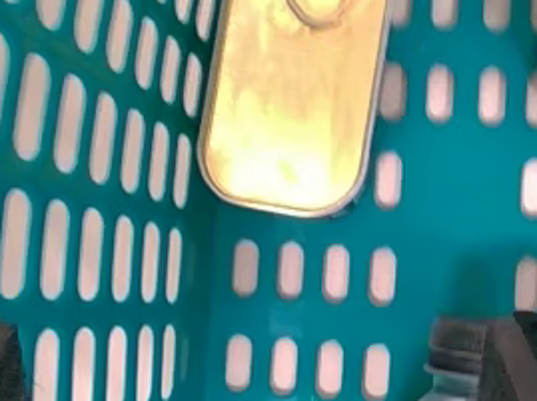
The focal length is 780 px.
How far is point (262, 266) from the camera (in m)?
0.310
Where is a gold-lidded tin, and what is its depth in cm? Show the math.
Pixel: (290, 110)
Opposite edges: (215, 48), (379, 74)
Apparent size = √((379 − 215)² + (74 − 48)²) = 166 px
Actual size ≈ 5.6 cm
Depth = focal length × actual size ÷ apparent size = 780 × 5.6 ÷ 166 = 26.3 cm
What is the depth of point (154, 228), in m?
0.261
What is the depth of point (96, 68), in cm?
22.0
